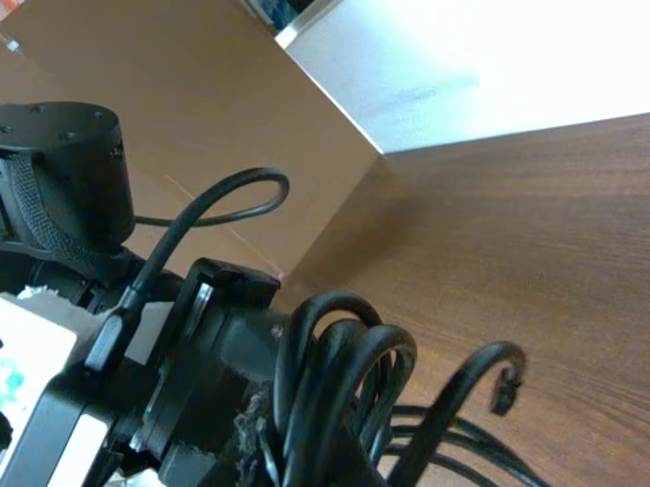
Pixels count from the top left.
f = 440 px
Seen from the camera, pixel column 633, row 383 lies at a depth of 41.3 cm.
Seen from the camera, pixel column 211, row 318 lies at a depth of 18.6 cm.
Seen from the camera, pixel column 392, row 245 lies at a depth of 84.7 cm.
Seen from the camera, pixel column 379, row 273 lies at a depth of 81.5 cm.
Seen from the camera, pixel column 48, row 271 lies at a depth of 21.5 cm.
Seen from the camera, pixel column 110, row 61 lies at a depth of 87.5 cm.
